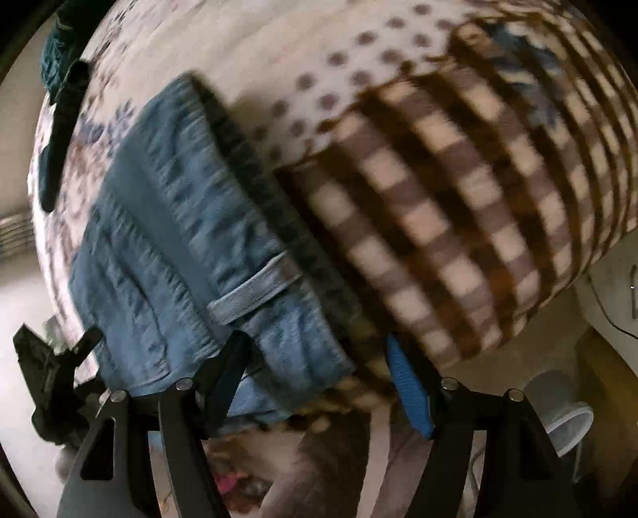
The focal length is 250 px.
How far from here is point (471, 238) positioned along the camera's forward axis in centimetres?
8.5

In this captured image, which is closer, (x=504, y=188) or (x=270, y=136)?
(x=504, y=188)

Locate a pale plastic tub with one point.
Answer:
(566, 418)

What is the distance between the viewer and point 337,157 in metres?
0.093

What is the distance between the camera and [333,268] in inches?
4.16

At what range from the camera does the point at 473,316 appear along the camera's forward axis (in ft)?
0.313

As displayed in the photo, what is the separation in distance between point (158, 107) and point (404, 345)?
154 mm

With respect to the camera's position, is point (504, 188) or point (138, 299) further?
point (138, 299)

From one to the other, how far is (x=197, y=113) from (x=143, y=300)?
10.3 cm

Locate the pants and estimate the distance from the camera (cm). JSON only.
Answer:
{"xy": [191, 255], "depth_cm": 9.5}

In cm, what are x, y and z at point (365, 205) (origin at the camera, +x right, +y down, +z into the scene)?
(2.0, -2.6, 9.6)

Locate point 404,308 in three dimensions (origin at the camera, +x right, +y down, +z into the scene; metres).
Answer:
(0.039, 0.017, 0.104)

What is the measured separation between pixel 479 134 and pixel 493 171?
0.016 metres

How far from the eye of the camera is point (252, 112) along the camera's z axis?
0.329 feet

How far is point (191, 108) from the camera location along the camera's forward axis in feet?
0.248

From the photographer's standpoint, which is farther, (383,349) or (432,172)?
(383,349)

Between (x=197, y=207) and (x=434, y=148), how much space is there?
0.316 feet

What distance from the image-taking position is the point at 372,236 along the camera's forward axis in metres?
0.099

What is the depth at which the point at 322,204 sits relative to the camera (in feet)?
0.331
